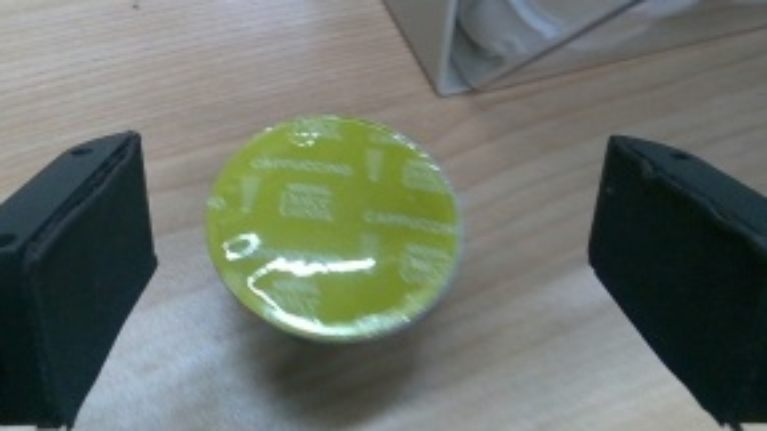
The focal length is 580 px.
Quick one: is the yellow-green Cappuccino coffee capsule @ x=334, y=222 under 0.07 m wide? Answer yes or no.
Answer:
yes
